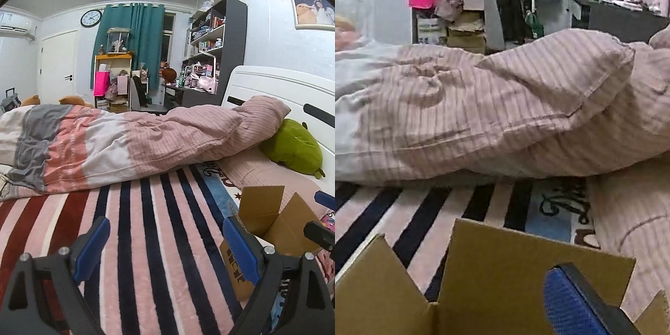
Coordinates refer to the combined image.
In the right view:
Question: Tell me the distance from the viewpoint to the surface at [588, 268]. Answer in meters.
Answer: about 0.243 m

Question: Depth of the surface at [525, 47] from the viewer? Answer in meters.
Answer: about 0.604 m

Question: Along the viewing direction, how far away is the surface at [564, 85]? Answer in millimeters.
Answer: about 482 mm

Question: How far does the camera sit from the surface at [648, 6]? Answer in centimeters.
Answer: about 134.8 cm

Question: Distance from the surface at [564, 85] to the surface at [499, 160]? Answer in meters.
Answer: about 0.157 m

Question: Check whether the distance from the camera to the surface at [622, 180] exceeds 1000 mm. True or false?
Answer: false

